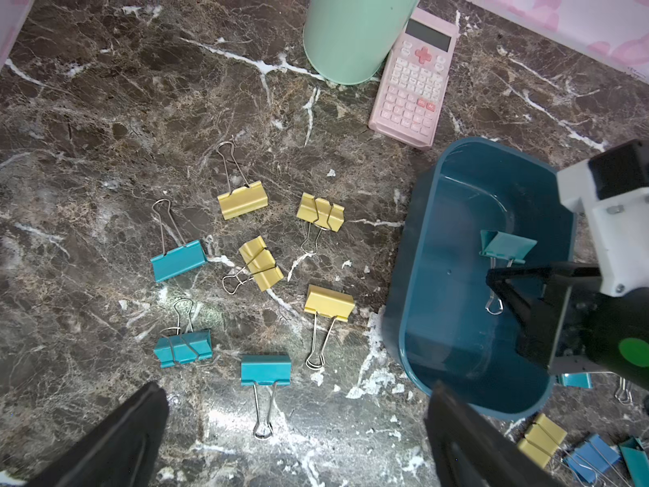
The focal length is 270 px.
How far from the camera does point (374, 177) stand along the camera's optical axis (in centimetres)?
33.9

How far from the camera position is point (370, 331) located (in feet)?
1.042

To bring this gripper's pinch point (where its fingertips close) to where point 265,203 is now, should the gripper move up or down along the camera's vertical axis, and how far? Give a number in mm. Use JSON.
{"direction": "up", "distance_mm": 91}

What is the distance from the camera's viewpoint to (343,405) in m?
0.302

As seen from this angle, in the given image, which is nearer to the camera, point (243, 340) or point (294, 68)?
point (243, 340)

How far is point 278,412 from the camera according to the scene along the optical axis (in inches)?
11.19

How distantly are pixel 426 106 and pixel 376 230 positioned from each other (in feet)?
0.507

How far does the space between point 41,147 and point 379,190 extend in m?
0.372

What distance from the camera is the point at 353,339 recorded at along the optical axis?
0.312m

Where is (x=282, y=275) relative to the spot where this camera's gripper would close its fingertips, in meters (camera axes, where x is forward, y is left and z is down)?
(0.199, 0.037, -0.018)

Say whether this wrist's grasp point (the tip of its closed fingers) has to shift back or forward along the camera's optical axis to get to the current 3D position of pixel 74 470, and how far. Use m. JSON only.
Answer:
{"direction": "back", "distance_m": 0.042}

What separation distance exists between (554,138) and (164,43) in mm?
514

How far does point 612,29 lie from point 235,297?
630mm

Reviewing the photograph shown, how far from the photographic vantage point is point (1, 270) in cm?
23.3

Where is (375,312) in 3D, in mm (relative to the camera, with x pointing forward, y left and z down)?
(322, -56, 74)

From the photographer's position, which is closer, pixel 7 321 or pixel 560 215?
pixel 7 321

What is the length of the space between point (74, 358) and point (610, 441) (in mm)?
622

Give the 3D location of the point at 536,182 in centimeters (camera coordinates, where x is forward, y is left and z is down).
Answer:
(33.0, -23.2, -6.4)

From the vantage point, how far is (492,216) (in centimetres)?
36.7

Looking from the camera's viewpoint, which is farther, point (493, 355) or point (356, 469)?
point (493, 355)

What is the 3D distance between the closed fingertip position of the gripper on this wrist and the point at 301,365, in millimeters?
214

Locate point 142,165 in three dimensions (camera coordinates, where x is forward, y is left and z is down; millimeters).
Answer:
(275, 198, -79)

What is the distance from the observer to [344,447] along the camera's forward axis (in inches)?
11.71

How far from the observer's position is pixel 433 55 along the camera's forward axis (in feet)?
1.172

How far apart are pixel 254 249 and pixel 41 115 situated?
26.2cm
